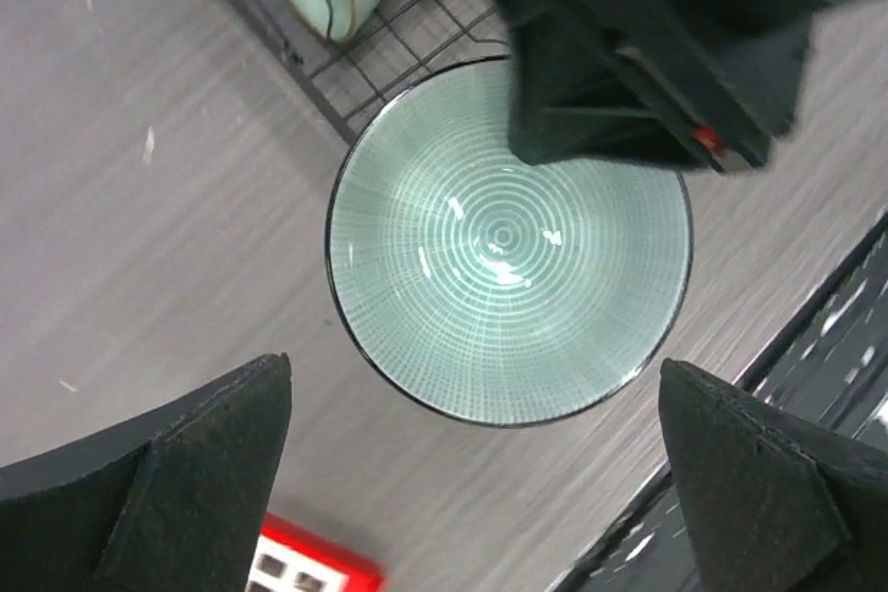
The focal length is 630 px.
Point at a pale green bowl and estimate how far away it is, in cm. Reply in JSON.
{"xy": [507, 264], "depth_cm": 22.6}
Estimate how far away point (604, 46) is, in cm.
13.2
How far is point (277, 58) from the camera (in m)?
0.412
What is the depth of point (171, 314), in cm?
38.0
